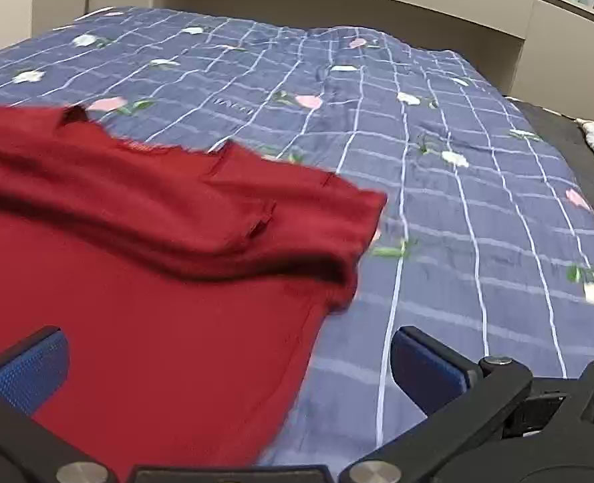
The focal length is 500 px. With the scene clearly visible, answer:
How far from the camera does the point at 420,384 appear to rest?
0.383 feet

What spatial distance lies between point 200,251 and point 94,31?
2.555 feet

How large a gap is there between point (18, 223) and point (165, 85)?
0.418 m

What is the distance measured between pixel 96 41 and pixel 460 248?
0.769 m

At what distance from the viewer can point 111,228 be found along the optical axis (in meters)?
0.339

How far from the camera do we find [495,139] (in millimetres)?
735

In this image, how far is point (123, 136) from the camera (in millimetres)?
515

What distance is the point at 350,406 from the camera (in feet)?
0.854

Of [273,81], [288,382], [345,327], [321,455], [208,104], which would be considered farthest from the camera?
[273,81]

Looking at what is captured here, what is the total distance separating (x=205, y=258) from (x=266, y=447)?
15.0 centimetres

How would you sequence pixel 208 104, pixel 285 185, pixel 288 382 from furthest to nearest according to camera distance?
pixel 208 104, pixel 285 185, pixel 288 382

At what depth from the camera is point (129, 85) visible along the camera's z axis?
0.660 m

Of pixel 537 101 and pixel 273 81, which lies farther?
pixel 537 101

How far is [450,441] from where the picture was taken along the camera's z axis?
6.8 centimetres

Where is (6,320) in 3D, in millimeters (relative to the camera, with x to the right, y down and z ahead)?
(-166, 48, 251)

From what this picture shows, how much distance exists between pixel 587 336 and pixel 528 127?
57.8 cm

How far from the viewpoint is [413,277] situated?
0.372m

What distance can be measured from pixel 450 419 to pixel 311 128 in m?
0.609

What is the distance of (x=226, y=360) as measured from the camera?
10.37 inches

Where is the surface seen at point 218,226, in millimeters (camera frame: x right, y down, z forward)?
(-59, -11, 377)

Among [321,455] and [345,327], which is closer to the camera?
[321,455]

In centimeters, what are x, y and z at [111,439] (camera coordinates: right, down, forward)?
(-8.2, 9.2, 20.5)

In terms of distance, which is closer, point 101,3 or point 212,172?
point 212,172
